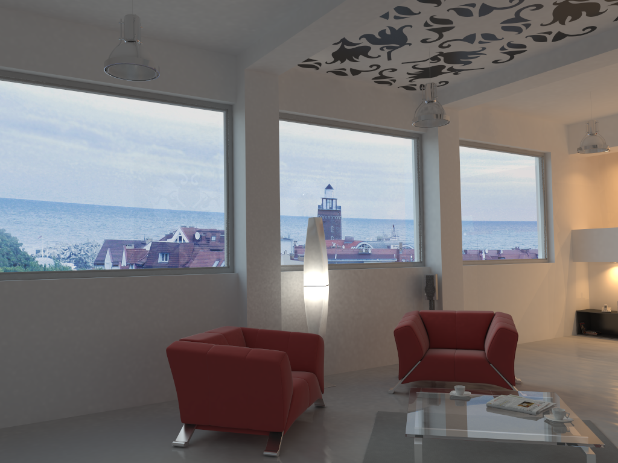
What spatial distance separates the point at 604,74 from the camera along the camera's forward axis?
6446 mm

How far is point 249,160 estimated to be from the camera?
5492 mm

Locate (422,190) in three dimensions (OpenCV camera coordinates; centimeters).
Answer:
(153, -55, 722)

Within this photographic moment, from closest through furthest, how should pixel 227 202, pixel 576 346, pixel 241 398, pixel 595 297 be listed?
pixel 241 398, pixel 227 202, pixel 576 346, pixel 595 297

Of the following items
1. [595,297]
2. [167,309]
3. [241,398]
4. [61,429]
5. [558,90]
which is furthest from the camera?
[595,297]

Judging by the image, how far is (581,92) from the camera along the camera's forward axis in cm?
716

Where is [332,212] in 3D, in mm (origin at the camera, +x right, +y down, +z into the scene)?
(287, -229, 6435)

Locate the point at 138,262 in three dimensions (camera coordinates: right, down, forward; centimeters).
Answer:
(-164, 30, 516)

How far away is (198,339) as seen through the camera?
415 centimetres

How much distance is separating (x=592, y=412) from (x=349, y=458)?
2340mm

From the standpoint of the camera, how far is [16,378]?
14.6 feet

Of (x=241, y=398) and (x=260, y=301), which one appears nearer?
(x=241, y=398)

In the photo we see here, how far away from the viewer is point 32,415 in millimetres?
4494

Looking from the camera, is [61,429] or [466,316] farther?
[466,316]

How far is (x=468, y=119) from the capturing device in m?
7.64

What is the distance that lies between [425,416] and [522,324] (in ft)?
17.0

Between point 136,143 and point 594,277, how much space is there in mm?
7722

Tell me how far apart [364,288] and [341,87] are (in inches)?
96.3

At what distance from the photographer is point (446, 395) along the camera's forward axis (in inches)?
161

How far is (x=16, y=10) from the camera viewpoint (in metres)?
4.57

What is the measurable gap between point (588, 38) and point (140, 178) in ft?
15.2

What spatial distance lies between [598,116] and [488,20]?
4598 millimetres
